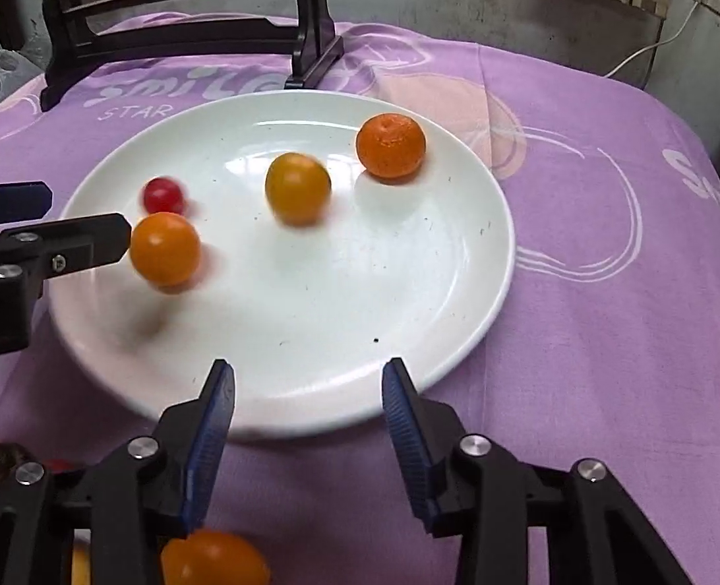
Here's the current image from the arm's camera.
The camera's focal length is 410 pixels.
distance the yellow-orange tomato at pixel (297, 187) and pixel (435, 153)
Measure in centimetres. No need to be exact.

My estimate is 10 centimetres.

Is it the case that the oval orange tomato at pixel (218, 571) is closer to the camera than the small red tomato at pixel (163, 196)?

Yes

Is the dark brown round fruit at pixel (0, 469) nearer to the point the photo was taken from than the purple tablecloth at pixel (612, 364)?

Yes

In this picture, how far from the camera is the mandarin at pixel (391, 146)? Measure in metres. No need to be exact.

0.23 metres or so.

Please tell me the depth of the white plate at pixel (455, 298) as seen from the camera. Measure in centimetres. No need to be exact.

Depth: 19 centimetres.

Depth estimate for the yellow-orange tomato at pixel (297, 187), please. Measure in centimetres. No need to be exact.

Looks like 21 centimetres.

